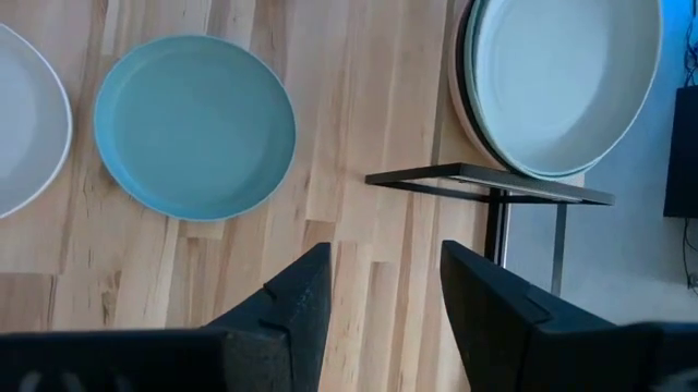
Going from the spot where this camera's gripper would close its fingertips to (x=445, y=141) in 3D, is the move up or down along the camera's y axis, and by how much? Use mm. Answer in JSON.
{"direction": "up", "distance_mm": 67}

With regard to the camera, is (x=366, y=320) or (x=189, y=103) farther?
(x=366, y=320)

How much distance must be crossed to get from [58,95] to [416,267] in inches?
16.71

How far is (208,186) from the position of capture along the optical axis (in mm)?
369

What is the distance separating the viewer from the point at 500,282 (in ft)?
0.250

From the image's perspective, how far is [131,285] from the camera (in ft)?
1.119

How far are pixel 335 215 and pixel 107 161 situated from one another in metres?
0.236

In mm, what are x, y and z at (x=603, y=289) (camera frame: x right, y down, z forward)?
(1364, 511, 1918)

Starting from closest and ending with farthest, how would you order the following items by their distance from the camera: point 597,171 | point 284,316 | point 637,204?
point 284,316 < point 597,171 < point 637,204

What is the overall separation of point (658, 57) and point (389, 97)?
10.61 inches

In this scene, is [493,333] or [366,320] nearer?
[493,333]

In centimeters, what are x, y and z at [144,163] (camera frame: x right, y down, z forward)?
(-20.7, -3.2, 34.5)

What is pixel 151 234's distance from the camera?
1.142ft

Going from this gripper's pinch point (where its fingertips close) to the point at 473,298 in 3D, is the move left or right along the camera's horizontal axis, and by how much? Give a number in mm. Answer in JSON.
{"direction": "right", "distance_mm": 17}

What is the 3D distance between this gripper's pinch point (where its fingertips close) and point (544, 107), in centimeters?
28.4

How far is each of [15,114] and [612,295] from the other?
2.465 meters

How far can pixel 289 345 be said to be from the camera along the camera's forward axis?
57mm

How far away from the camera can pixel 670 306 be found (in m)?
2.166

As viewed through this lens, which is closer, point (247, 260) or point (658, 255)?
point (247, 260)

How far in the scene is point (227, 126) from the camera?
377 mm

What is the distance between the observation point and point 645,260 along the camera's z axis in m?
2.068

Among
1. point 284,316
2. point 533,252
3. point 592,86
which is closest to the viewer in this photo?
point 284,316

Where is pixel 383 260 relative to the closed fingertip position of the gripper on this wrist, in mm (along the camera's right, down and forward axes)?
(26, 64, 344)

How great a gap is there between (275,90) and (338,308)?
0.868ft

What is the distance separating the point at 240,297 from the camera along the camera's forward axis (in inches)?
15.05

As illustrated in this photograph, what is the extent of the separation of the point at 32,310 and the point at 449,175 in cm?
38.3

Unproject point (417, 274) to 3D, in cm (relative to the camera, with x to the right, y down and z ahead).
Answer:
(8.3, 10.6, 47.3)
